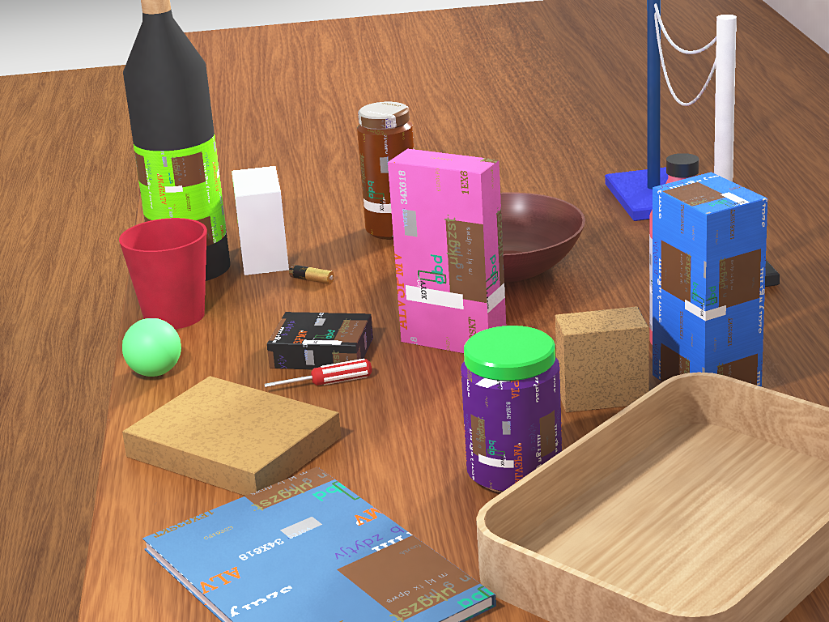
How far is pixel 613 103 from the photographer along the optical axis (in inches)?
88.05

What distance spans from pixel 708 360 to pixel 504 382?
0.231 meters

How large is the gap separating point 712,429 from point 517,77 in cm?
108.0

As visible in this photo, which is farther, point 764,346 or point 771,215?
point 771,215

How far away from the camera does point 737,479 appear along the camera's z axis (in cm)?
132.2

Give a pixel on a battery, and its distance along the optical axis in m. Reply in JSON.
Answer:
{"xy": [312, 274], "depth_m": 1.740}

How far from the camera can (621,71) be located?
7.766 ft

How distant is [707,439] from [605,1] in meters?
1.497

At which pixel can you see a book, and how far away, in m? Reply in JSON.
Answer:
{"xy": [313, 560], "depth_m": 1.240}

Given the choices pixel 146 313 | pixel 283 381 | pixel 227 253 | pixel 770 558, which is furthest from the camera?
pixel 227 253

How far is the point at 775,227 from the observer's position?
180.1 cm

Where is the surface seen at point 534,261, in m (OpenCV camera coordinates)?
(0.125, -0.052, 1.662)

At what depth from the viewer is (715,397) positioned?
1.393 m

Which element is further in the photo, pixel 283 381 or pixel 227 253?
pixel 227 253

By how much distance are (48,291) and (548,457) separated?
2.937m

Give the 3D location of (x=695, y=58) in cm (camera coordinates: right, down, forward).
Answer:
(42.1, -37.8, 240.2)

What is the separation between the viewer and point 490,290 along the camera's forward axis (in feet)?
5.024

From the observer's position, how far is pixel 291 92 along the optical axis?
7.799 feet

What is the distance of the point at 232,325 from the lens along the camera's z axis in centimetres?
166.1
